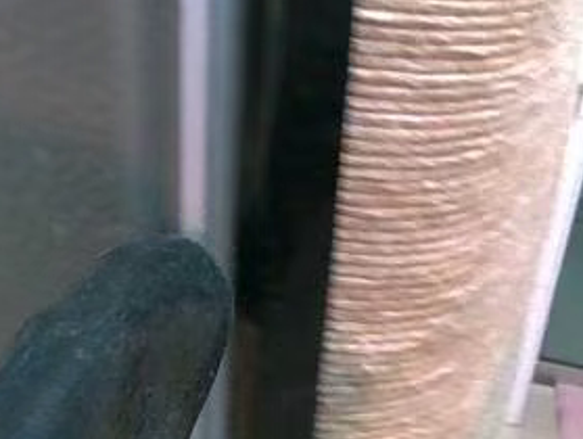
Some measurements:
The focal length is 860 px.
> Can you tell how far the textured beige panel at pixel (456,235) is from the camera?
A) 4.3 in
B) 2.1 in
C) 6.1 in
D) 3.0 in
A) 4.3 in
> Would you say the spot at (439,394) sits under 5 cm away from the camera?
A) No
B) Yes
A) No
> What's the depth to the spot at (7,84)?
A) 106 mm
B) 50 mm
A) 106 mm
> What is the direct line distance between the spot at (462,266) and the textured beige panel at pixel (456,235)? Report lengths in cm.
0.5 cm.
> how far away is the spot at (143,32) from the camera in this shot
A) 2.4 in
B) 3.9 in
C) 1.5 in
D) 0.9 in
B) 3.9 in
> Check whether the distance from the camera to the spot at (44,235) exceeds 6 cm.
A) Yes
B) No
A) Yes
